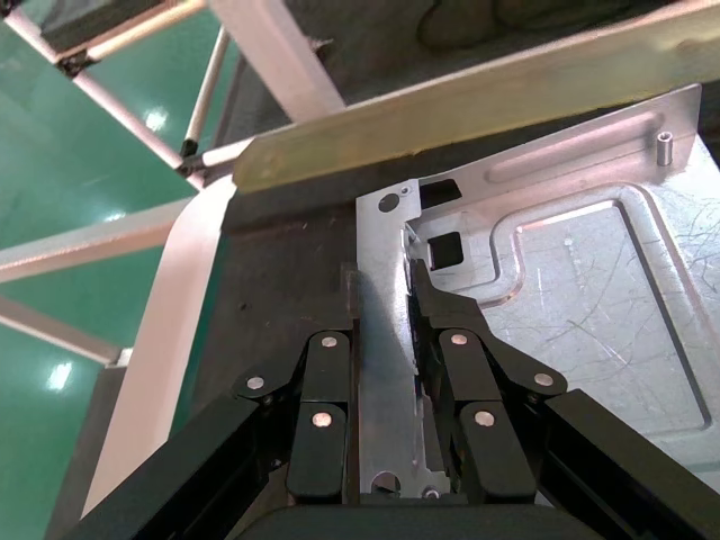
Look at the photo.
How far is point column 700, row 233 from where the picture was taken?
about 16.8cm
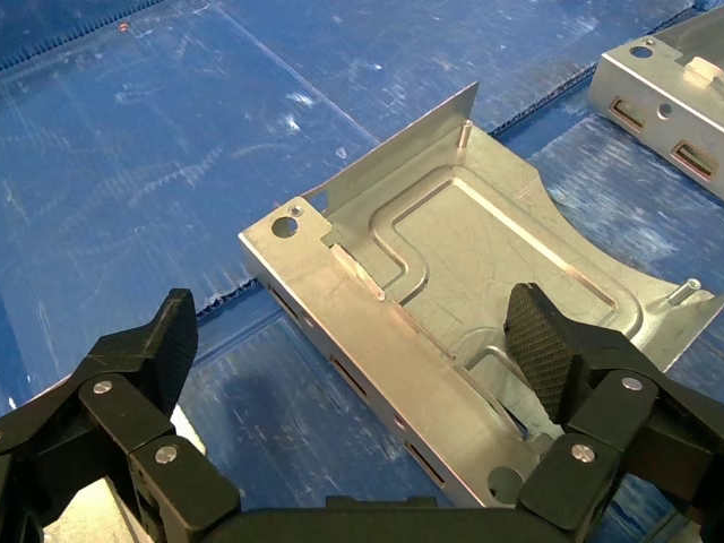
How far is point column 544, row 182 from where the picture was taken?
about 20.6cm
